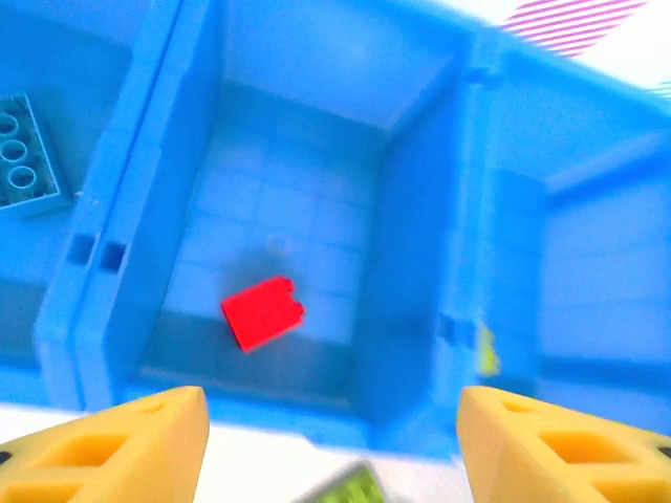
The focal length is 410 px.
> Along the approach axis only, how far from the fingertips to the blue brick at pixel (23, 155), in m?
0.170 m
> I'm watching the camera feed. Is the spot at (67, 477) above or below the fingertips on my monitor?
Below
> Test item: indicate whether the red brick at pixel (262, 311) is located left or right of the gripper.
Left
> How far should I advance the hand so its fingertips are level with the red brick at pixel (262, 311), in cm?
13.2 cm
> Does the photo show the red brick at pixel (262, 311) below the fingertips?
No
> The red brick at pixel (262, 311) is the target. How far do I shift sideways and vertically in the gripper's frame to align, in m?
Left: 0.039 m; down: 0.063 m
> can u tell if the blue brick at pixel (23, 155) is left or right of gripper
Left
